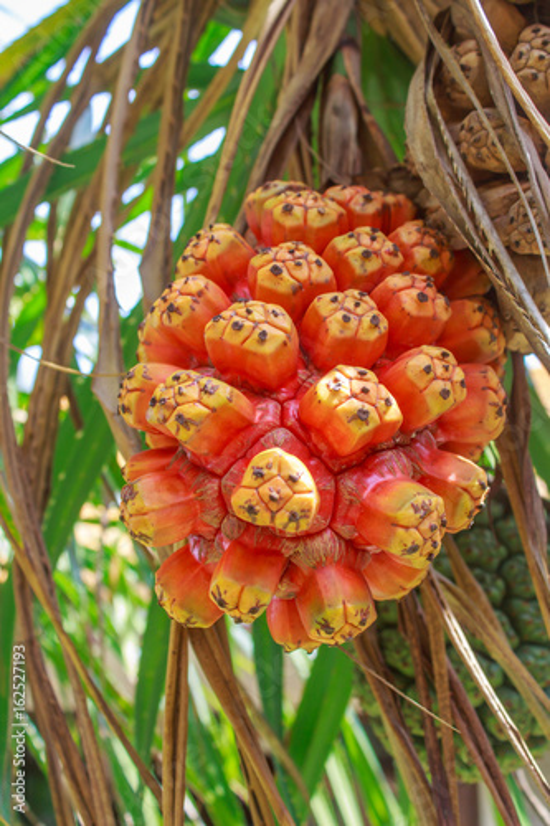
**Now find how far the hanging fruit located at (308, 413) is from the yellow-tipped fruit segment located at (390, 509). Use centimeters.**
~5.3 centimeters

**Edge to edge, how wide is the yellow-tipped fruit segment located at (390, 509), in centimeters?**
roughly 3.9 centimeters

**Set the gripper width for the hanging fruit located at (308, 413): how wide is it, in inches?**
roughly 6.2 inches

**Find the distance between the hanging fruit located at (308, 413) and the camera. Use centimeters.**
46.7 centimeters from the camera.

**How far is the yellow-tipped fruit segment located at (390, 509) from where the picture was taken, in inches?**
I'd say 17.9 inches.

